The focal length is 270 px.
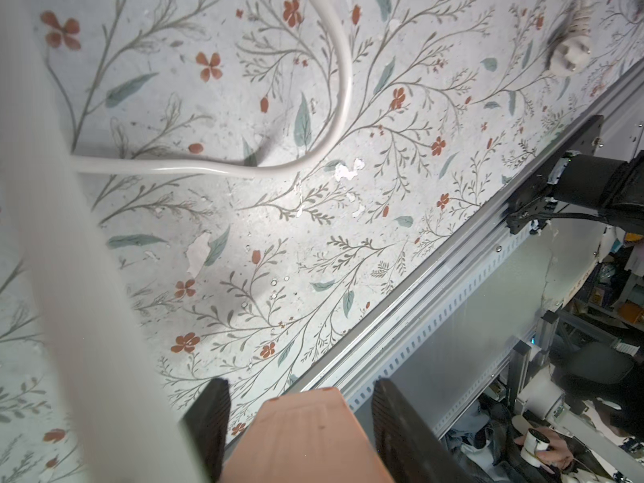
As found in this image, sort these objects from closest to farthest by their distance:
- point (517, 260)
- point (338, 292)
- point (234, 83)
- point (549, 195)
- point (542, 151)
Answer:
point (234, 83) < point (338, 292) < point (542, 151) < point (549, 195) < point (517, 260)

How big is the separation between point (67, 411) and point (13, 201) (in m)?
0.138

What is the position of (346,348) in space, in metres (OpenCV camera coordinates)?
(0.026, 0.115, 0.311)

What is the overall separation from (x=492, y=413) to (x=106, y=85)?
3.205 feet

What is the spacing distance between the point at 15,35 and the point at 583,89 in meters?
0.525

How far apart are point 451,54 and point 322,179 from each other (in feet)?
0.470

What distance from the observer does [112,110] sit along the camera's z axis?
12.6 cm

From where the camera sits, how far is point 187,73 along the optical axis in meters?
0.137

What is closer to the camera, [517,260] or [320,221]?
[320,221]

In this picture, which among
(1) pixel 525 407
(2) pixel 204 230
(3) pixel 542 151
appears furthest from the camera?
(1) pixel 525 407

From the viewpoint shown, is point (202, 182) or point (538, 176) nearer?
point (202, 182)

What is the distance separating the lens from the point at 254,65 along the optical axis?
151 millimetres

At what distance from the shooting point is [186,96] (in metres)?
0.140

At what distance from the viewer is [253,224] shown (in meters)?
0.189

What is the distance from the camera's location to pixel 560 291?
659 mm

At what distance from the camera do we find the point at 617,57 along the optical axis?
368mm

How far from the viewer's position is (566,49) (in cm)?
28.8

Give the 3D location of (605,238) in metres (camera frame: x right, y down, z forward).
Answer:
(0.655, -0.007, 0.661)

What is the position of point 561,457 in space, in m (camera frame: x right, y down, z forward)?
(0.577, 0.488, 0.688)

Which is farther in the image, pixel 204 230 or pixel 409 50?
pixel 409 50

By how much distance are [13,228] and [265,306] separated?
6.06 inches

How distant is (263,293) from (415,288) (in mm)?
205

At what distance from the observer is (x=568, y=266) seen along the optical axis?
2.004 ft
